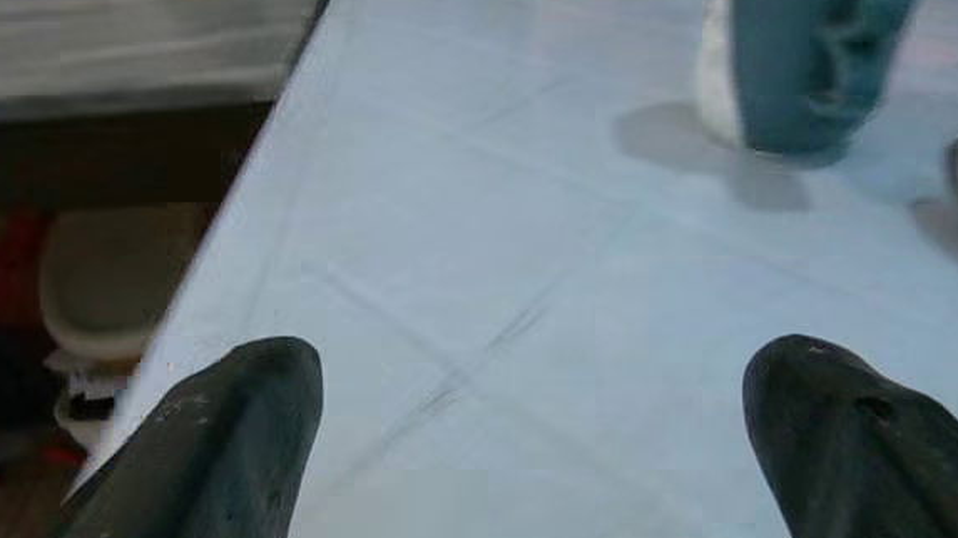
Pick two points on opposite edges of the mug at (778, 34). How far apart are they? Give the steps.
Actual span ≈ 6.6 cm
Endpoints: (704, 25), (895, 49)
Span in pixels = √((895 − 704)² + (49 − 25)²) = 193 px
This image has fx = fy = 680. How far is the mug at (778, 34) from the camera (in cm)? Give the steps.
Depth = focal length × actual span ÷ span in pixels = 680 × 6.6 ÷ 193 = 23.3 cm
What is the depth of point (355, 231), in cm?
26.0
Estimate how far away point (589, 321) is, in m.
0.209
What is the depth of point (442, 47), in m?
0.424
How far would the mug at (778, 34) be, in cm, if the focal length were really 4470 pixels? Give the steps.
Depth = focal length × actual span ÷ span in pixels = 4470 × 6.6 ÷ 193 = 152.9 cm
